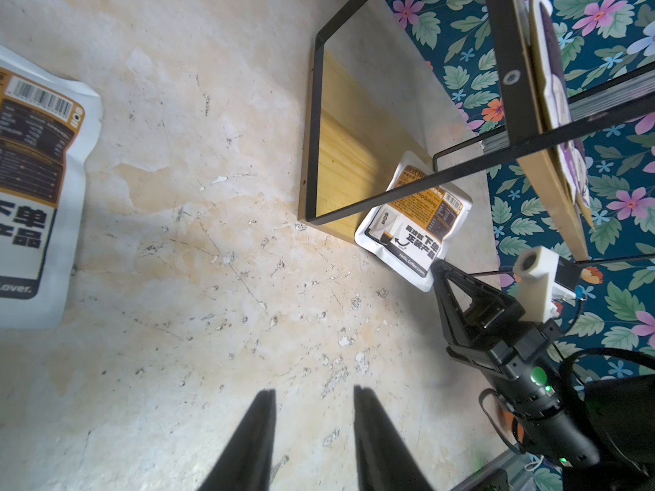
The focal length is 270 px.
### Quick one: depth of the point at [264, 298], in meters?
0.213 m

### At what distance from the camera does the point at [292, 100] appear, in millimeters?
274 mm

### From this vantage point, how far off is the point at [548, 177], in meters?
0.167 m

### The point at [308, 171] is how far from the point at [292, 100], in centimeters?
7.3 cm

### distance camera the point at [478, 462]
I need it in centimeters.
43.3 cm

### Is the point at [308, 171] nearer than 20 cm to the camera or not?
No

